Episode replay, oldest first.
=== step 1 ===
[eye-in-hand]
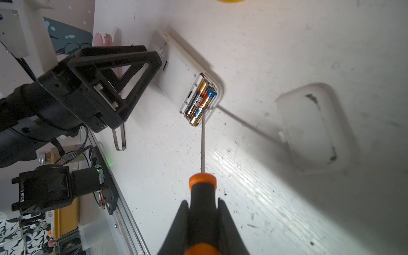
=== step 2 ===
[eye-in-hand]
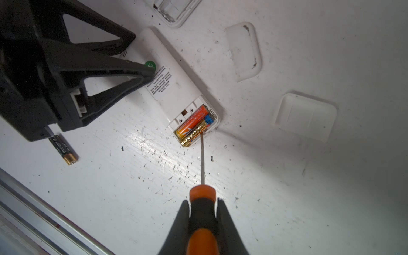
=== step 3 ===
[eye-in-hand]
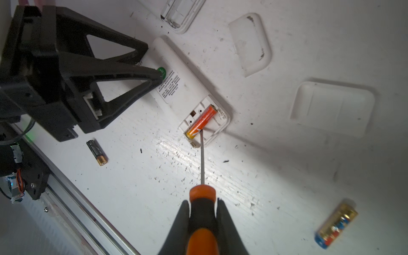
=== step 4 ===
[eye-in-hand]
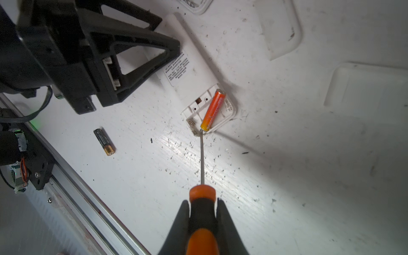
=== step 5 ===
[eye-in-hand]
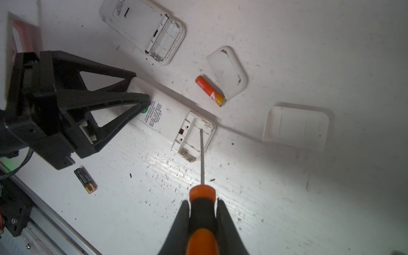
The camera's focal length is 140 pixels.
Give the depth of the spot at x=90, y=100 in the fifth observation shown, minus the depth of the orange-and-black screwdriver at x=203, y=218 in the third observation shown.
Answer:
5.2 cm
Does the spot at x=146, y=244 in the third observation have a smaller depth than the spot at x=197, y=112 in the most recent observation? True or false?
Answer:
false
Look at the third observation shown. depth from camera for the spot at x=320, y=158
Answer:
13.1 cm
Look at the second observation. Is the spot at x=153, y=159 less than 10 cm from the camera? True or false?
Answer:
false
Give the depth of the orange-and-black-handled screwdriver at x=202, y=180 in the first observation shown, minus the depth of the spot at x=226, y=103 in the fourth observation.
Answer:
-5.7 cm
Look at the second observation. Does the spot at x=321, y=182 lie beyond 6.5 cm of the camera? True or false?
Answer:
true
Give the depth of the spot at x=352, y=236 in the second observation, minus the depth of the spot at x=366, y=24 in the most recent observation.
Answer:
2.4 cm
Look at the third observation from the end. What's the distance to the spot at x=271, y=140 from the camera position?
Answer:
14.4 cm
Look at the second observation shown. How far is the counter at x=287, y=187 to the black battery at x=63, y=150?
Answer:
28.3 cm
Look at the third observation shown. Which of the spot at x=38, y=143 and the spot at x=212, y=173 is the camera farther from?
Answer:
the spot at x=38, y=143
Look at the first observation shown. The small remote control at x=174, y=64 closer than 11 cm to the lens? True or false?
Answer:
false
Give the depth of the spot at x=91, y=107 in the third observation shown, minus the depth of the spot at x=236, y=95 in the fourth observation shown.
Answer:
-2.8 cm
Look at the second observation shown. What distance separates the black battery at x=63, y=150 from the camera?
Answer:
18.9 cm
